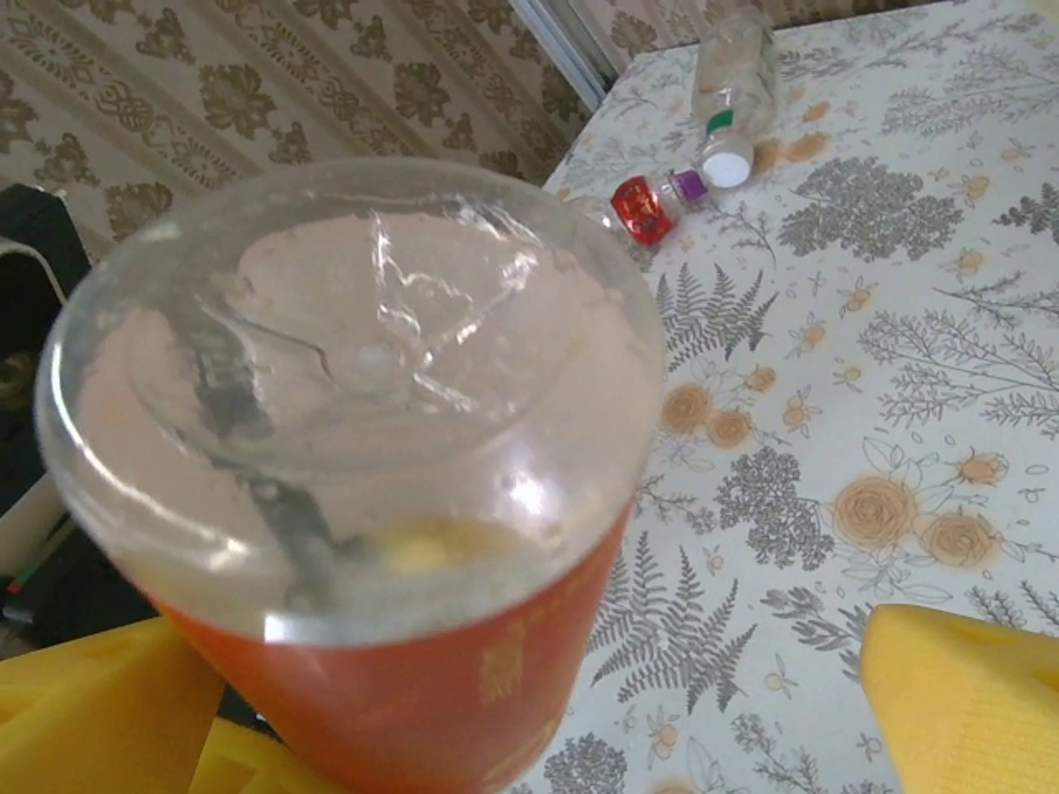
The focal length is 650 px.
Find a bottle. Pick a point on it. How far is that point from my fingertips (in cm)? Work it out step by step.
Where the fingertips would meet: at (542, 642), depth ≈ 9.3 cm
Bottle: at (733, 98), depth ≈ 52.3 cm
Forward = object depth - fingertip depth = 52.3 - 9.3 = 43.0 cm
Right of the fingertips ≈ 16.1 cm
Down from the fingertips ≈ -27.9 cm
Total distance = √(forward² + right² + down²) = √(43.0² + 16.1² + (-27.9)²) = 53.7 cm
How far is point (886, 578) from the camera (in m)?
0.32
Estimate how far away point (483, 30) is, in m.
0.73
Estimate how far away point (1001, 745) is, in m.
0.07
